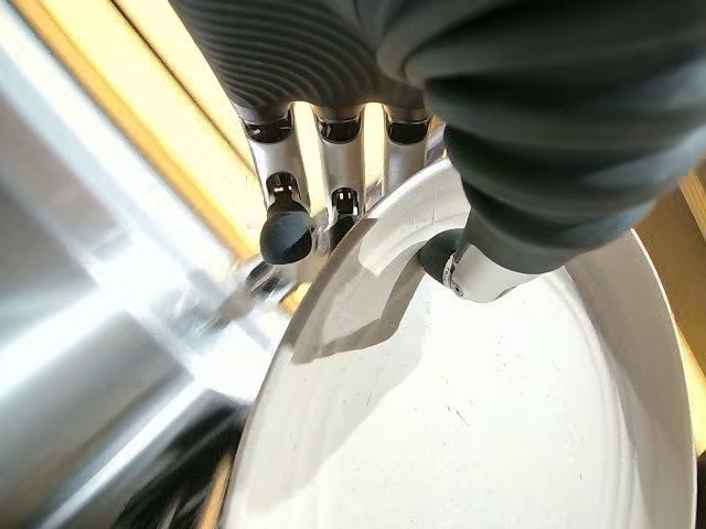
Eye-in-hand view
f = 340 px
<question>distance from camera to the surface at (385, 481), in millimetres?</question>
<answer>~118 mm</answer>
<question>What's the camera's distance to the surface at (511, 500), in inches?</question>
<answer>~5.6 in</answer>
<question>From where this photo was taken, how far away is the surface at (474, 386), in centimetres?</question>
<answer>~14.2 cm</answer>
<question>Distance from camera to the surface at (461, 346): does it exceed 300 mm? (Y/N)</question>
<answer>N</answer>
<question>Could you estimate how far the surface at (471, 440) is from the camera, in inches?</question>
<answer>~5.5 in</answer>
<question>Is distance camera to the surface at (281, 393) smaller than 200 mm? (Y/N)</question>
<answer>Y</answer>
